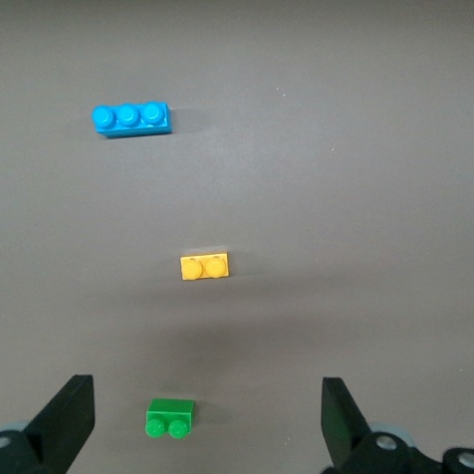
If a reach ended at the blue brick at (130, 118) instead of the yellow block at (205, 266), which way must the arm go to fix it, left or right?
Right.
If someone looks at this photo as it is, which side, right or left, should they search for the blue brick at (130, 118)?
Left.
